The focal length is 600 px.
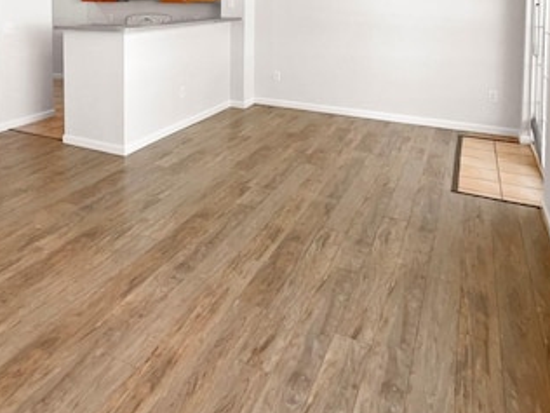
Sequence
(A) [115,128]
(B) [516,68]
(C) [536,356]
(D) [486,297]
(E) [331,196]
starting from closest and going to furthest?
(C) [536,356] < (D) [486,297] < (E) [331,196] < (A) [115,128] < (B) [516,68]

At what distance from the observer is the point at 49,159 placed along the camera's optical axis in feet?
17.3

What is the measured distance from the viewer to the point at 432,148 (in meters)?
6.27

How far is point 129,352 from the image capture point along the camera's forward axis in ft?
8.40

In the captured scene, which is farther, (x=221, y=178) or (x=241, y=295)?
(x=221, y=178)

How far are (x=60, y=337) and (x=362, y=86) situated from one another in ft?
18.7

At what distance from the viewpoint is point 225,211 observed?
426 cm

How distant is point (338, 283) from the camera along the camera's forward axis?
3320 mm

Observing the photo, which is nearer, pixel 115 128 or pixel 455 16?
pixel 115 128

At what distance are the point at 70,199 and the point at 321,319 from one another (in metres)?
2.28

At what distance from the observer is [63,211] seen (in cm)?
408

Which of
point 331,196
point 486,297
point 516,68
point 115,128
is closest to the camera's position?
point 486,297

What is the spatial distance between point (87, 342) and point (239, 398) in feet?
2.41

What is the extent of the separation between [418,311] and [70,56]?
4.20 meters

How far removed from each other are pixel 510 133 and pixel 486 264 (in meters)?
3.78

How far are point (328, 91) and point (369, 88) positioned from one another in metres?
0.53

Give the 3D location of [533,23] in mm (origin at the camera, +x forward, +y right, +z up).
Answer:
(6375, 2563, 1861)

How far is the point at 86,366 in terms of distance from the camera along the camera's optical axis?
7.99ft

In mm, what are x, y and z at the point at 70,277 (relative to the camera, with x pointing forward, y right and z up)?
(3158, -1102, -384)

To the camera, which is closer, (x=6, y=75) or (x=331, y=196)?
(x=331, y=196)

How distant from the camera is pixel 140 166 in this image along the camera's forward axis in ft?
17.2

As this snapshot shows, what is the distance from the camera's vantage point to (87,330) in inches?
106

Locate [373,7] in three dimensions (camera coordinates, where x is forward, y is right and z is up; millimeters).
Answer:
(7226, 1145, 2370)
